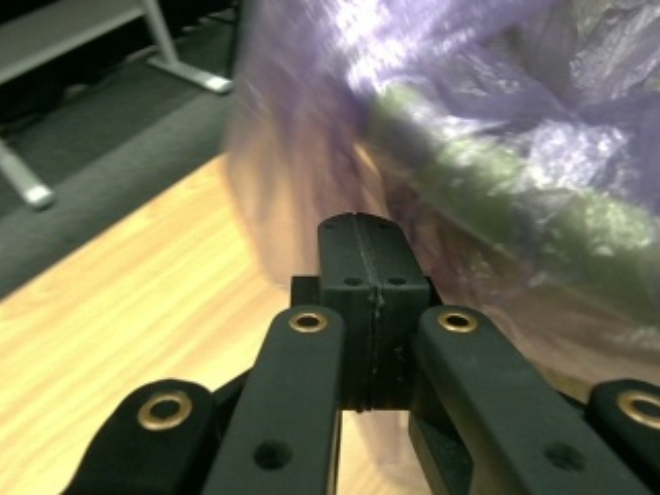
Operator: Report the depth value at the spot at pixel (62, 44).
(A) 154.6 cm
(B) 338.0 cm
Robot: A
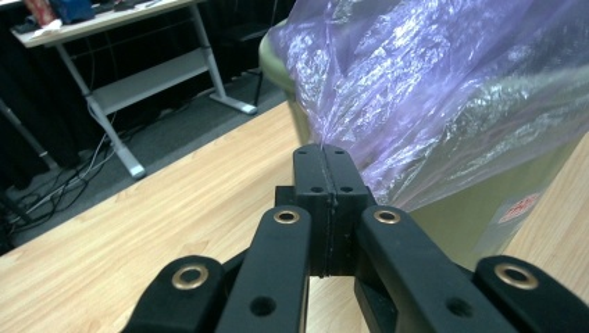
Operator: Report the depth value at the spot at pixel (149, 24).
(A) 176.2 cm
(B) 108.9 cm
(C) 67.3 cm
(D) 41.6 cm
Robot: A
